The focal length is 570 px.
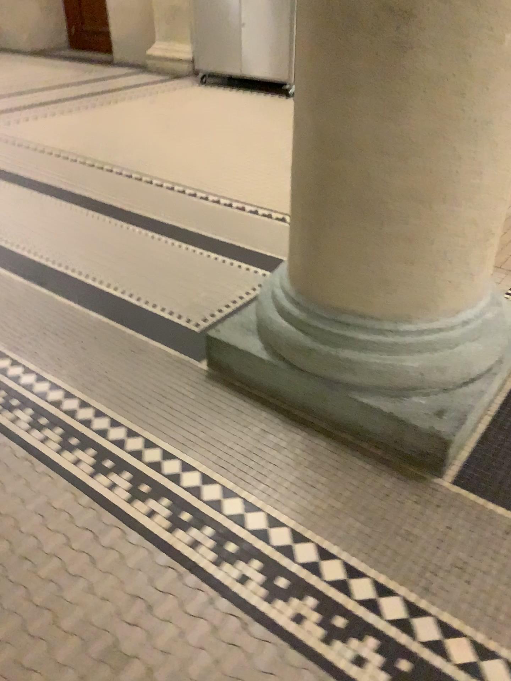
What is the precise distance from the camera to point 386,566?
1089 millimetres

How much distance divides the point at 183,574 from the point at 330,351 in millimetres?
604

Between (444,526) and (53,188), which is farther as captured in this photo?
(53,188)

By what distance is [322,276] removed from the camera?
138 cm

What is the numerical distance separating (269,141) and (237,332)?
2586mm

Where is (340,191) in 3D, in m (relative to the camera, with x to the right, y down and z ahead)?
(0.19, -0.31, 1.24)

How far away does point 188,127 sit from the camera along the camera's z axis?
4172mm

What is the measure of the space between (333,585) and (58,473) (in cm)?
66

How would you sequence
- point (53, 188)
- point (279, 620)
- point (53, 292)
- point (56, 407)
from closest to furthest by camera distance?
point (279, 620) → point (56, 407) → point (53, 292) → point (53, 188)

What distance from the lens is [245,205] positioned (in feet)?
9.12

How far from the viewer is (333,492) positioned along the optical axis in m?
1.25

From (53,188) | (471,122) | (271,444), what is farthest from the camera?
(53,188)

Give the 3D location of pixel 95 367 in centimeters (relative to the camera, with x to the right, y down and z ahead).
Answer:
(-46, 10, 164)

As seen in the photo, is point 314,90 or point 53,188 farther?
point 53,188

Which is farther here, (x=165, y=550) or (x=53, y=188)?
(x=53, y=188)

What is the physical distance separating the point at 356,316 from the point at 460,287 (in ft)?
0.83

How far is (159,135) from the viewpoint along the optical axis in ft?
13.0

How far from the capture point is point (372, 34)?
106 centimetres

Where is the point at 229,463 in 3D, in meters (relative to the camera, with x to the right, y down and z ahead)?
(-0.06, 0.30, 1.32)

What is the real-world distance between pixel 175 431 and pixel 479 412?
742 mm

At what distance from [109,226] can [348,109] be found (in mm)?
1675

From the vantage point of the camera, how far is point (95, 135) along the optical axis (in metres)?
3.97

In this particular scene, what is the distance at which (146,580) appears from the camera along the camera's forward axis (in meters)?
1.06
